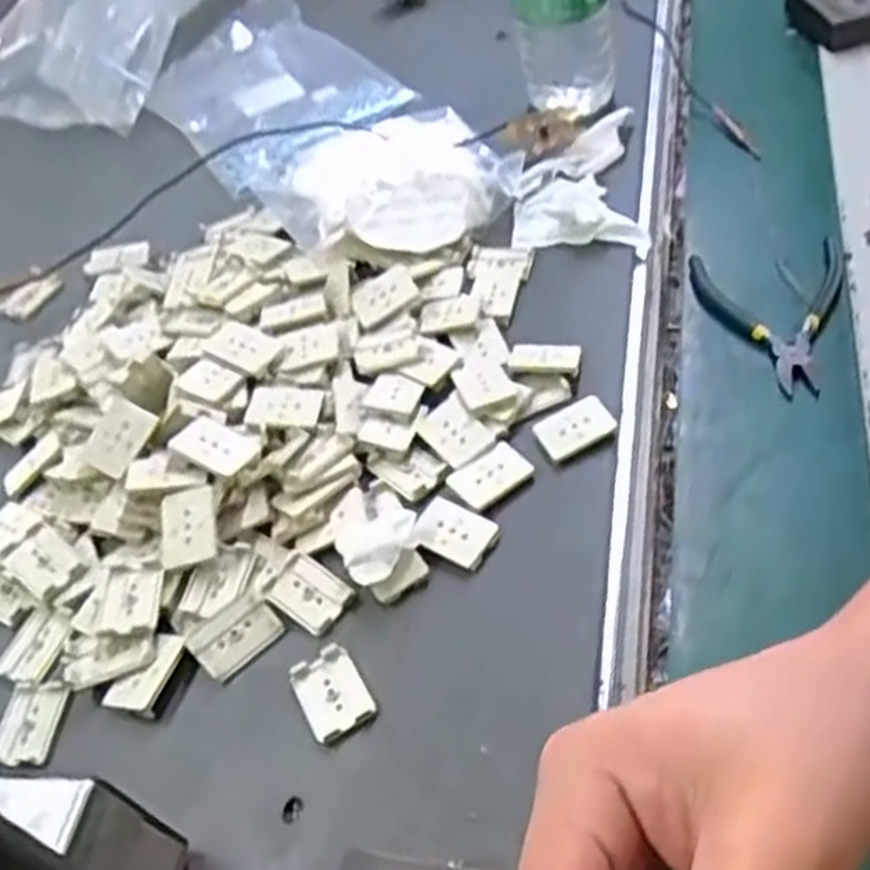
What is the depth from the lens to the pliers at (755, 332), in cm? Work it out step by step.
Edges: (691, 255), (817, 395)
True span across the line of sight: about 11.2 cm
Span in the image = sqrt((817 - 691)^2 + (395 - 255)^2) = 188 px
Focal length: about 950 px
Distance from the camera = focal length * true span / span in the image = 950 * 11.2 / 188 = 56.6 cm
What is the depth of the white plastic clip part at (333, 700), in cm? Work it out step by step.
Edges: (303, 660), (346, 737)
True span across the line of sight: about 3.8 cm
Span in the image = sqrt((346 - 303)^2 + (737 - 660)^2) = 88 px
Distance from the camera = focal length * true span / span in the image = 950 * 3.8 / 88 = 41.0 cm
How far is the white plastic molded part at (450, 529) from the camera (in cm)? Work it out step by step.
Edges: (419, 515), (489, 550)
True span across the line of sight: about 3.8 cm
Span in the image = sqrt((489 - 419)^2 + (550 - 515)^2) = 78 px
Distance from the camera = focal length * true span / span in the image = 950 * 3.8 / 78 = 46.3 cm
